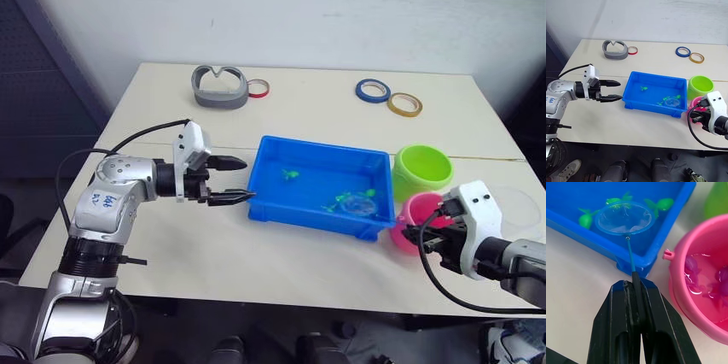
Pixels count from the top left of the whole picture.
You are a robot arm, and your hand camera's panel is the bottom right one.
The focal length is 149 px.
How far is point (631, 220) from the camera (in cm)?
19.9
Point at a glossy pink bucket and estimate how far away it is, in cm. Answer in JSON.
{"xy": [715, 334], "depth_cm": 11.3}
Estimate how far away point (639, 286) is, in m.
0.078
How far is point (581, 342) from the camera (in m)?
0.206
